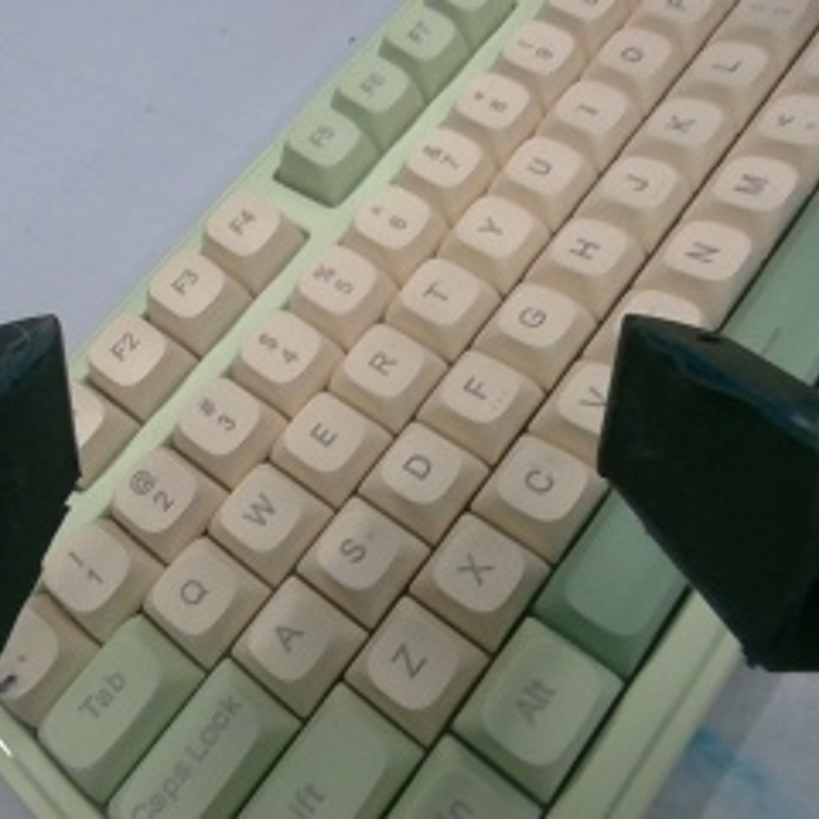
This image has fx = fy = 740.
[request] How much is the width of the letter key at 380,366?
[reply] 1.6 centimetres or so.
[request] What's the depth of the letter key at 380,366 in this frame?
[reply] Close to 14.6 centimetres.
